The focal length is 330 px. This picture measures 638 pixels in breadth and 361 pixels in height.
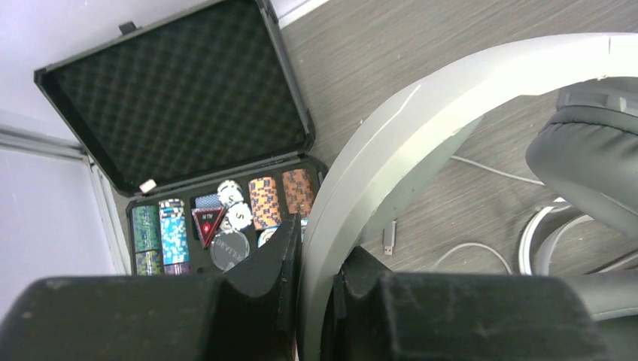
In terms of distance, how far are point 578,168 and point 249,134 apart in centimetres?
40.0

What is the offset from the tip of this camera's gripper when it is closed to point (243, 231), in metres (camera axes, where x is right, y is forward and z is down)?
(-0.104, 0.312, 0.051)

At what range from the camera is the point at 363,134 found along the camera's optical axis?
94 millimetres

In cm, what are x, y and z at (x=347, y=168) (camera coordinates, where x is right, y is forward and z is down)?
(0.8, 9.0, -0.4)

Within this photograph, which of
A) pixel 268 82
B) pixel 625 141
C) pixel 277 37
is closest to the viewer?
pixel 625 141

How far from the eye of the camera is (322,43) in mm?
519

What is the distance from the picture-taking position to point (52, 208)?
0.574m

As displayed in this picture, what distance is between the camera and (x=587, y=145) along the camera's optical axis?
0.110 m

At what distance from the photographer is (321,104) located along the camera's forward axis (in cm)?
50.8

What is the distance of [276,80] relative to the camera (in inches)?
16.45

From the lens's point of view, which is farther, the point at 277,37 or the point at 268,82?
the point at 268,82

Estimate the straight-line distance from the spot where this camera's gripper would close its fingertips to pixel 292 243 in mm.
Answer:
46

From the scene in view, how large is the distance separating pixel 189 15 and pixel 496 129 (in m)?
0.414

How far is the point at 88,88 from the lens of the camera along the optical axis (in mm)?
445

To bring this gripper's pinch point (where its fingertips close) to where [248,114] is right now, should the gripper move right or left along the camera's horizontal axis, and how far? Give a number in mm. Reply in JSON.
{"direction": "left", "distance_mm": 94}

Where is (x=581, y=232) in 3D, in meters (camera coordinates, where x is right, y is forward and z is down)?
(0.324, 0.397, 0.061)

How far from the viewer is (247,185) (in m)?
0.469

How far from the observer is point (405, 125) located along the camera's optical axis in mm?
80

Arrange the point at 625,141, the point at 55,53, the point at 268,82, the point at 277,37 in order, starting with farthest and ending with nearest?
1. the point at 55,53
2. the point at 268,82
3. the point at 277,37
4. the point at 625,141

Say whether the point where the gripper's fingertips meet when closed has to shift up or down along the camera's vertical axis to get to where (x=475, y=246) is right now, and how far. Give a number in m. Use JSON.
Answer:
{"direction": "down", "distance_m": 0.066}

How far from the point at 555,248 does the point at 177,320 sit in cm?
49.0

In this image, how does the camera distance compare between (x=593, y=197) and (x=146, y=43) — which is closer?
(x=593, y=197)

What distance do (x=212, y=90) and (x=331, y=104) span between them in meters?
0.177

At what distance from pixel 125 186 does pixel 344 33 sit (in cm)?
42.5

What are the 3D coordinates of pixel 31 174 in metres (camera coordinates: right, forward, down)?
(-0.506, 0.567, -0.015)

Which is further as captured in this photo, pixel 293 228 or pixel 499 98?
pixel 293 228

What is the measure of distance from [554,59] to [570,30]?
0.480m
